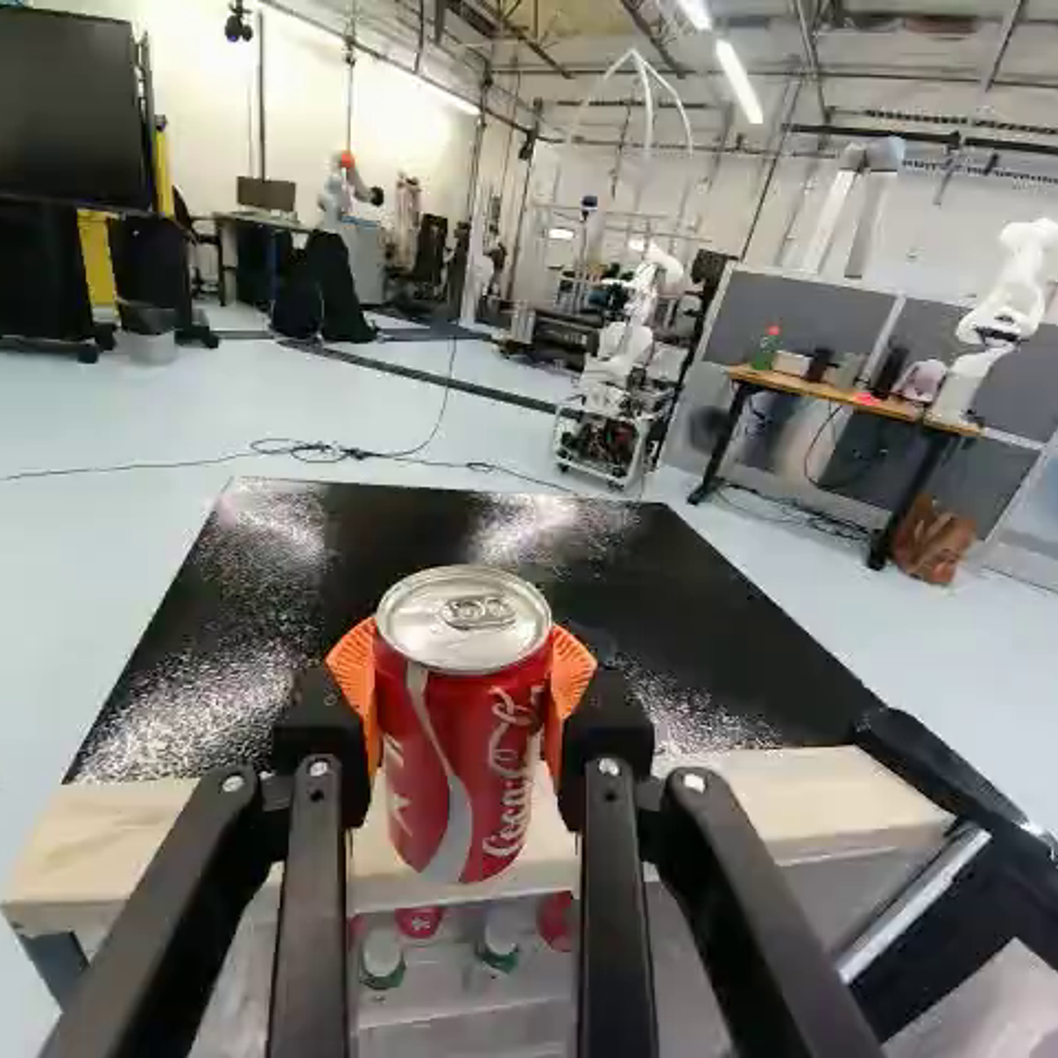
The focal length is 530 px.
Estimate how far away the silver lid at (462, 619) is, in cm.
17.7
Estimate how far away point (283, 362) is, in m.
4.348
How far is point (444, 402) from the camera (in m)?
4.029
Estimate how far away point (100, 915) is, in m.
0.210
